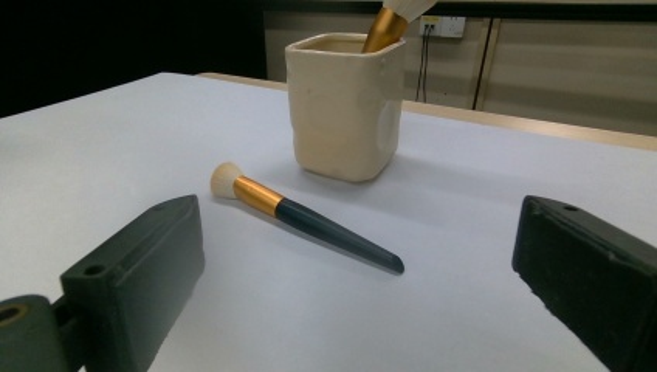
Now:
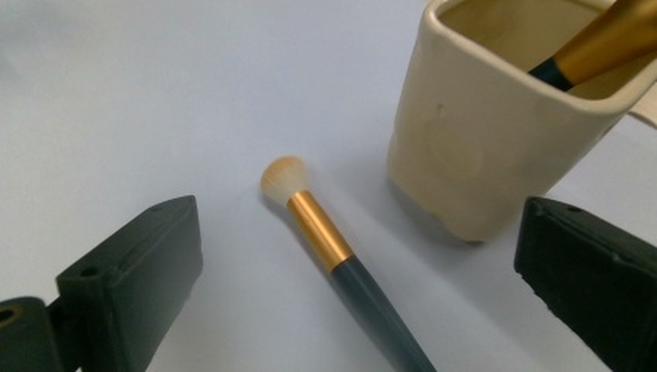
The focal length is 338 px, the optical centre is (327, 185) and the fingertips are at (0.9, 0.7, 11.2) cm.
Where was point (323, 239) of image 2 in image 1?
[261, 195]
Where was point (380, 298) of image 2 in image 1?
[312, 213]
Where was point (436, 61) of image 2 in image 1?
[298, 65]
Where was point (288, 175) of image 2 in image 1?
[229, 170]
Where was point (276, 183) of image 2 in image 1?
[221, 180]
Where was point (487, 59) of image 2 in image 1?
[320, 52]
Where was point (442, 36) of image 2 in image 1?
[296, 52]
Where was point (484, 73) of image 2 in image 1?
[321, 60]
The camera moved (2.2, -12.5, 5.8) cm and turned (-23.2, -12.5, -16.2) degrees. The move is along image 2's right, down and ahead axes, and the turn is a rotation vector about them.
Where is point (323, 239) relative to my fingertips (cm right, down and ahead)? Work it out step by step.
Same point in image 1: (261, 195)
Lens distortion: small
Without the rotation = (261, 195) rotated by (23.2, 12.5, 16.2) degrees = (354, 44)
Parallax in y = 44 - 239 = -195 px
Pixels from centre = 44 - 185 = -141 px
Depth = (focal length * move down - pixels from centre * move ahead) / parallax = (338 * (-12.5) - (-141) * 5.8) / (-195) = (-4225 - (-817.8)) / (-195) = -3407.2 / (-195) = 17.5 cm
Right of the camera = (x - centre x) * depth / focal length = (323 - 327) * 17.5 / 338 = -0.2 cm
Down from the camera = (y - centre y) * depth / focal length = (239 - 185) * 17.5 / 338 = 2.8 cm
From the fingertips = (right, down, depth) - fingertips = (-0.2, 2.8, 17.5) - (0.9, 0.7, 11.2) = (-1.1, 2.1, 6.3) cm
Would the fingertips close on that exact spot? no
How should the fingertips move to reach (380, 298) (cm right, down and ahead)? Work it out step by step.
Same point in image 1: (312, 213)
Lens distortion: small
Without the rotation = (312, 213) rotated by (23.2, 12.5, 16.2) degrees = (400, 78)
Parallax in y = 78 - 298 = -220 px
Pixels from centre = 78 - 185 = -107 px
Depth = (focal length * move down - pixels from centre * move ahead) / parallax = (338 * (-12.5) - (-107) * 5.8) / (-220) = (-4225 - (-620.6)) / (-220) = -3604.4 / (-220) = 16.4 cm
Right of the camera = (x - centre x) * depth / focal length = (380 - 327) * 16.4 / 338 = 2.6 cm
Down from the camera = (y - centre y) * depth / focal length = (298 - 185) * 16.4 / 338 = 5.5 cm
From the fingertips = (right, down, depth) - fingertips = (2.6, 5.5, 16.4) - (0.9, 0.7, 11.2) = (1.7, 4.8, 5.2) cm
Would the fingertips close on that exact spot? no
